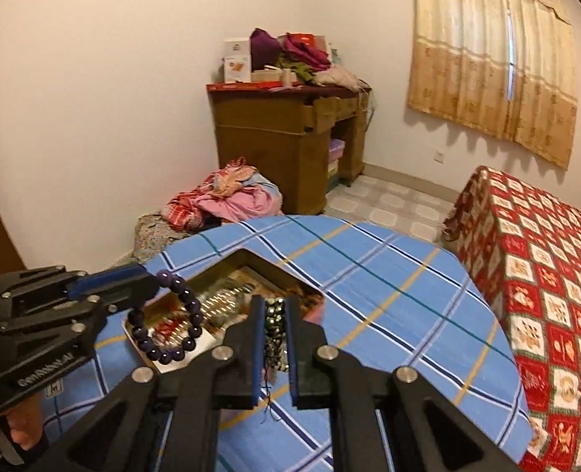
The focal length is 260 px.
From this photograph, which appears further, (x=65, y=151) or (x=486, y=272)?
(x=65, y=151)

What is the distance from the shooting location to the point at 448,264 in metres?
0.38

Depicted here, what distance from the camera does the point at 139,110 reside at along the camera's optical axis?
3.060ft

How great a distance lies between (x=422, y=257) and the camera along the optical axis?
15.59 inches

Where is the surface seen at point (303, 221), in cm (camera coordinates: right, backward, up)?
(2.5, -48.0, 2.7)

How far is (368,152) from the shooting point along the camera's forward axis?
2.14m

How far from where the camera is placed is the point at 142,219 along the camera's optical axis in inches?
44.74

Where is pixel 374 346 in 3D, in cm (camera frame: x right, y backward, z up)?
(10.1, -27.6, -12.9)

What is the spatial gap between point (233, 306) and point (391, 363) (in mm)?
199

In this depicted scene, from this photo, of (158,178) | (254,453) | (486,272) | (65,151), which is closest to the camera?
(254,453)

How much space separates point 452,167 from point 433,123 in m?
0.39

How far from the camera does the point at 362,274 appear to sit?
1.224ft

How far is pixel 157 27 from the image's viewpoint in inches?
30.90

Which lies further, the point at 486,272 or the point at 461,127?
the point at 461,127

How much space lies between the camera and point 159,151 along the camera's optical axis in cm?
111.6

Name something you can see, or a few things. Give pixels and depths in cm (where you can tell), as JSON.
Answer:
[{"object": "bracelet", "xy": [178, 321]}, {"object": "box", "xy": [245, 259], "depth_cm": 37.0}]

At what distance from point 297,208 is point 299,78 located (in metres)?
0.77

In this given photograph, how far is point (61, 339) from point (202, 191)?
1.28 meters
